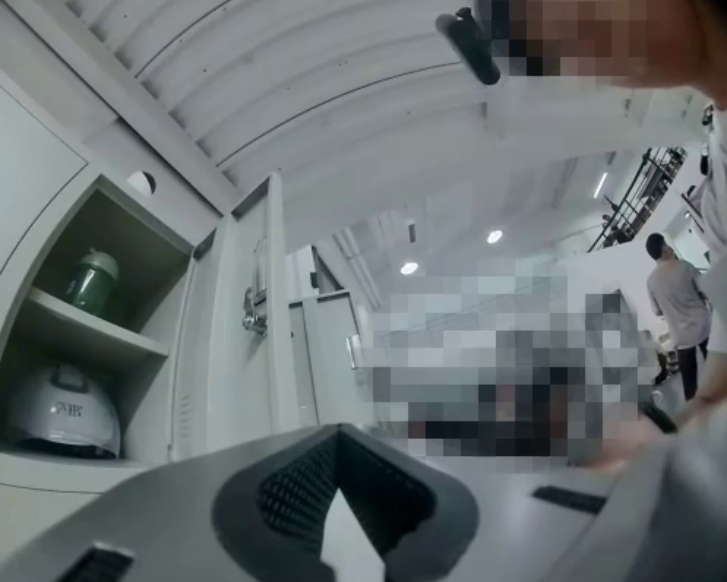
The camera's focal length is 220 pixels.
(1) Can you estimate how far the surface at (370, 149) is from the surface at (344, 180)?
Solution: roughly 0.27 m
(2) Along the viewing direction, how far away is the surface at (370, 149)?
Solution: roughly 1.33 m
(3) How far away does the surface at (449, 174) sit from the point where this was shot?
Solution: roughly 1.49 m
(4) Which sits closer to the camera, the surface at (321, 389) or the surface at (199, 230), in this frame?
Solution: the surface at (321, 389)
